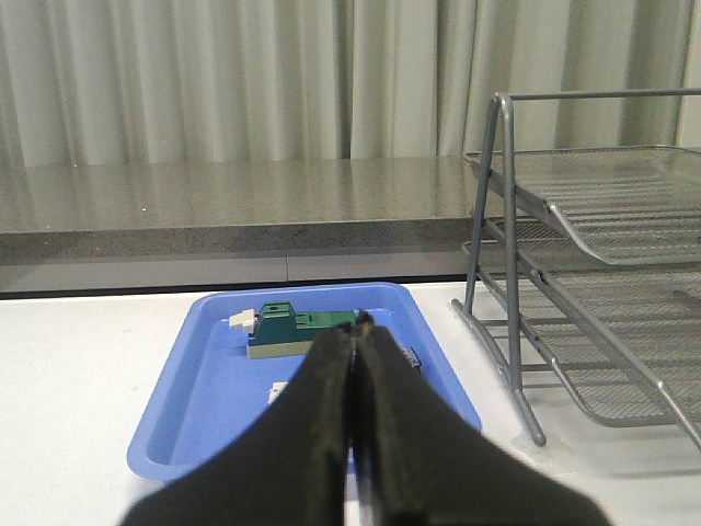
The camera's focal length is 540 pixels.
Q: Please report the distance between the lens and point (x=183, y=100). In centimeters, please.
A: 127.2
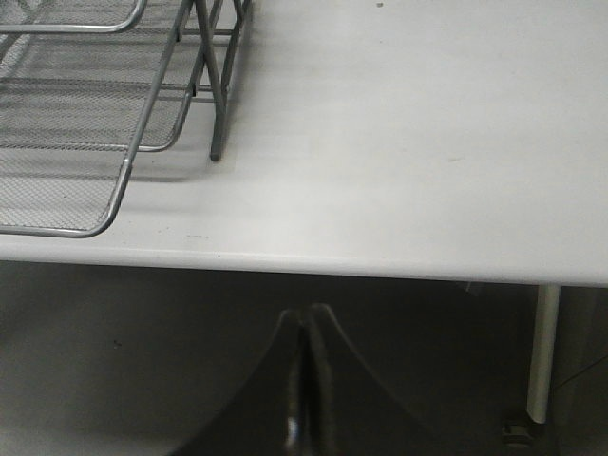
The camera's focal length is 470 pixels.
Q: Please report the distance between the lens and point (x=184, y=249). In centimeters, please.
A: 42.8
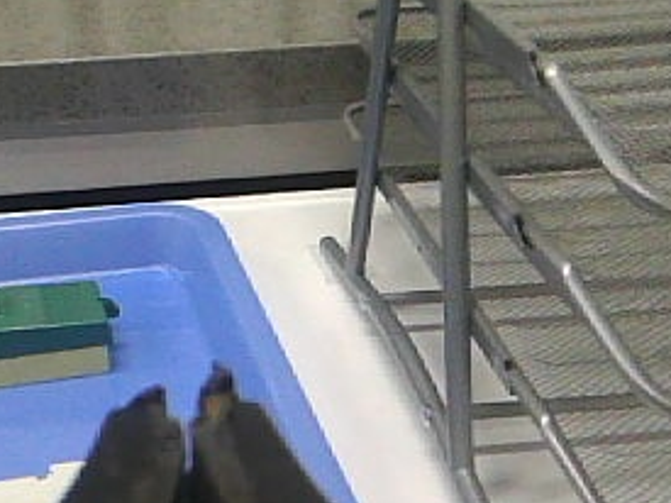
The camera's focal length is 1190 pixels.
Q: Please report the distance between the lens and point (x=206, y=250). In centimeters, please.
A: 61.4
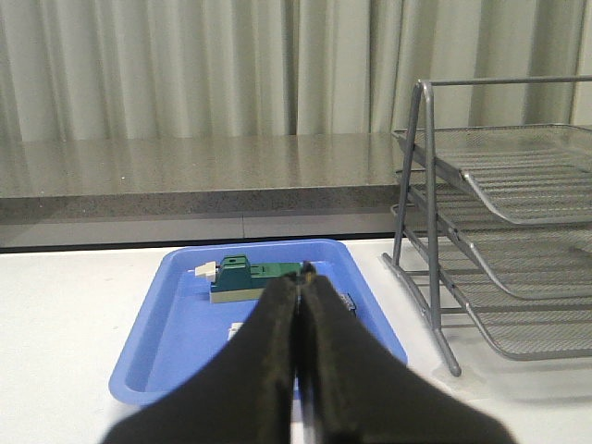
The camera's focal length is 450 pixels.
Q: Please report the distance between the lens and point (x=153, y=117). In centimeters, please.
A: 130.3
